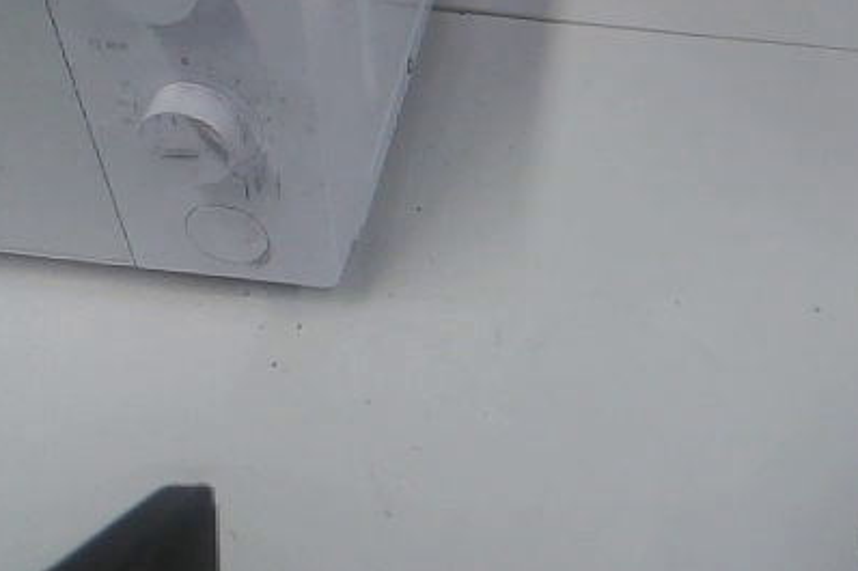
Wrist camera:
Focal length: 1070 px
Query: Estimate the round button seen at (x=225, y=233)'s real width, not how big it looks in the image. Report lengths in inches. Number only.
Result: 1.4
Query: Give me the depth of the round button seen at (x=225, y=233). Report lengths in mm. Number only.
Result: 461
